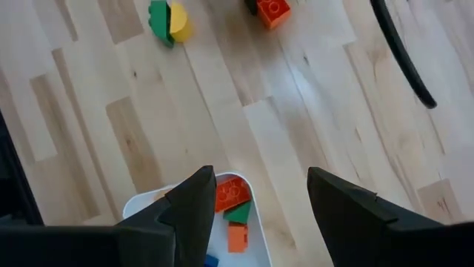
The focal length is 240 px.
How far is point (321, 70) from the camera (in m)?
0.324
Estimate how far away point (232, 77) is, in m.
0.328
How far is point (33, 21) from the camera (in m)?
0.336
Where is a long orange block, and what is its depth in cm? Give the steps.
Location: (238, 238)
Endpoints: (238, 223), (238, 252)
Size in the image = 252 - 223 = 29 px
Real size ≈ 3.6 cm
Distance = focal length · real size / size in the image = 240 · 3.6 / 29 = 29.8 cm
